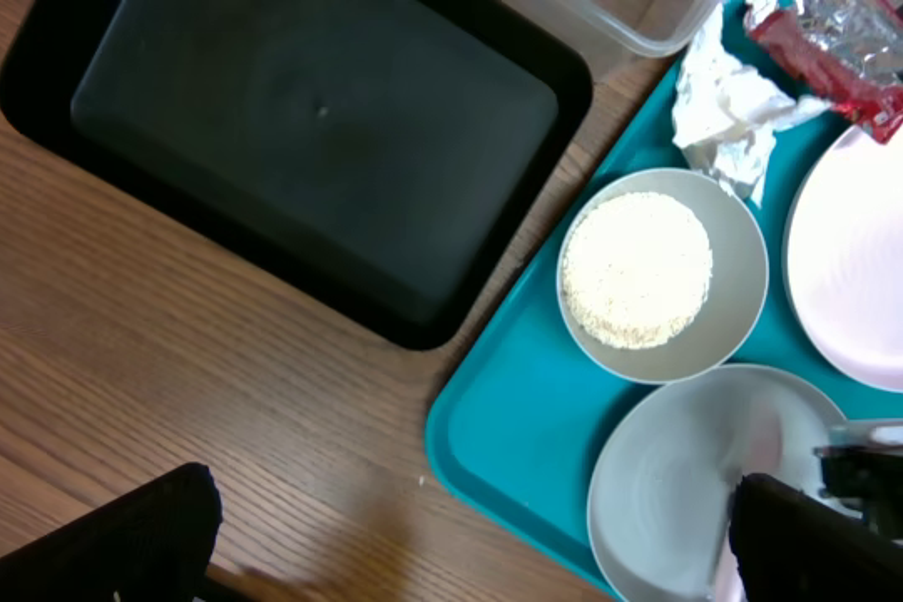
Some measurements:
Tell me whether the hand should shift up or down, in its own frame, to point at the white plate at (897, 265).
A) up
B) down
B)
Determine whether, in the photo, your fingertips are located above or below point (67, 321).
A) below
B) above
A)
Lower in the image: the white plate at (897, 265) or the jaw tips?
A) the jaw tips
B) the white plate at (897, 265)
A)
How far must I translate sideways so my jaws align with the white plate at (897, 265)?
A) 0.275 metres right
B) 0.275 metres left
A)
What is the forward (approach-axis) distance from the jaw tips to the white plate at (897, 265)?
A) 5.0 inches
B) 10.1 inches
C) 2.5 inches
B)
